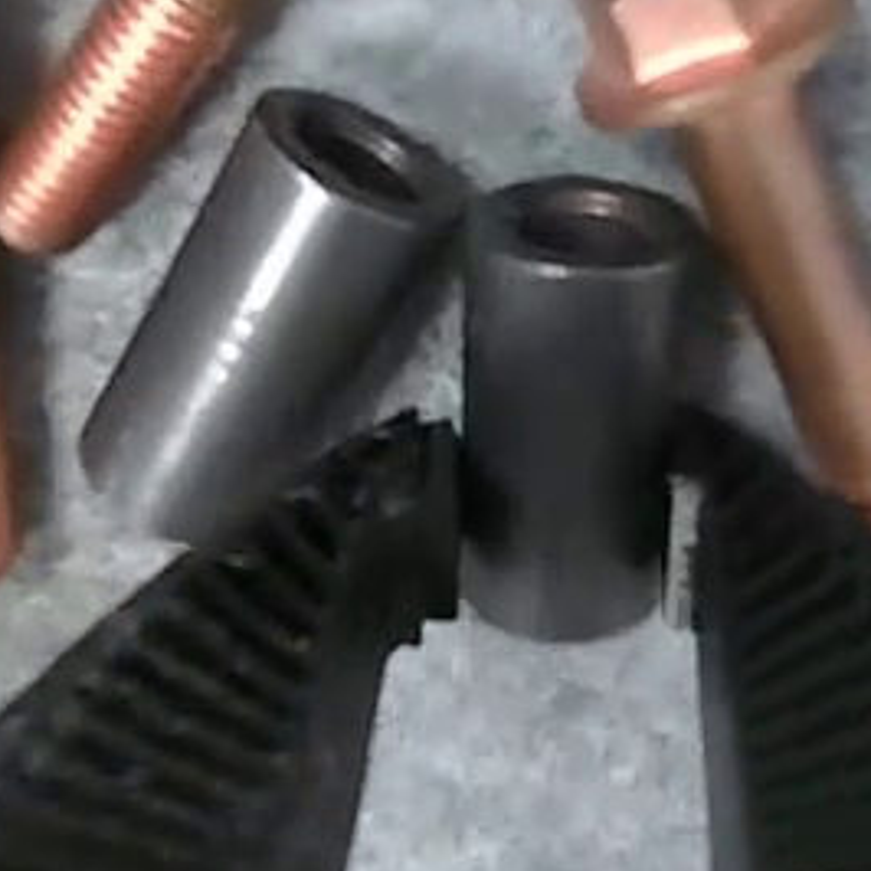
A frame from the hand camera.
1. Could a parallel gripper set to 0.04 m close around the sleeve?
Yep.
2. What is the depth value of the sleeve?
0.111 m.
3. Sanity check: how long is the sleeve really?
0.037 m.
4. How far is the hex-flange bolt at (754, 204) to the sleeve at (574, 355)?
0.017 m.
